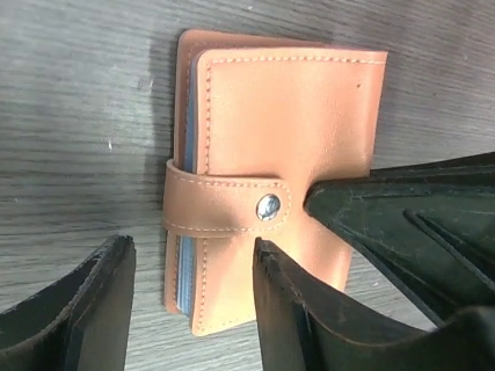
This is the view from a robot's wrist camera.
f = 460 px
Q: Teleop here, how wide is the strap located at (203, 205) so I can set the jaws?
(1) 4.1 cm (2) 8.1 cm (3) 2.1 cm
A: 3
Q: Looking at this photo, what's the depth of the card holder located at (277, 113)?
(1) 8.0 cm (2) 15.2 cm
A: 2
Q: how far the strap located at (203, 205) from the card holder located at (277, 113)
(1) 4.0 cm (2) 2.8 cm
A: 1
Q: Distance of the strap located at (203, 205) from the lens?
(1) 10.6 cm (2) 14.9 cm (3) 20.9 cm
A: 2
